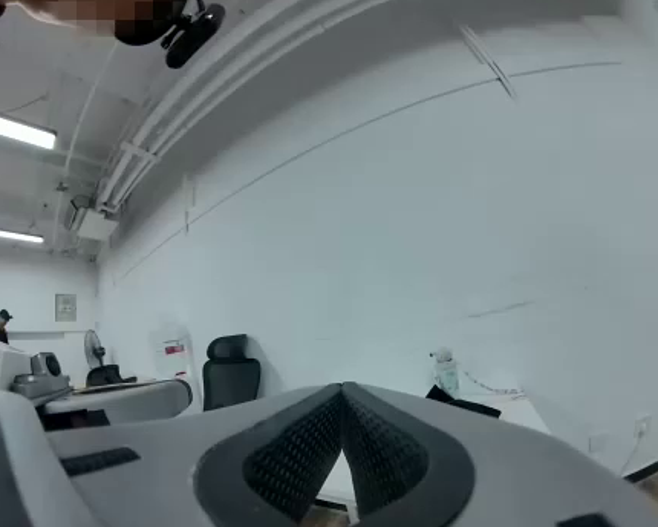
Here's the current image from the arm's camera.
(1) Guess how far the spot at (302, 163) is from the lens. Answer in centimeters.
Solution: About 135.8 centimeters.
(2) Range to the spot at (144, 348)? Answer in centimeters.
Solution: About 229.8 centimeters.
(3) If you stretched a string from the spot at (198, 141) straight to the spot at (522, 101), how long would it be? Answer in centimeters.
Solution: About 271.6 centimeters.
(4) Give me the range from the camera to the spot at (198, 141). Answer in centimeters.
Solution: About 211.8 centimeters.
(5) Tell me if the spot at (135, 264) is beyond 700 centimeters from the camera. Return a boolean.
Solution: False
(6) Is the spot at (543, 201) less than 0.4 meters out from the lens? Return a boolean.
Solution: False
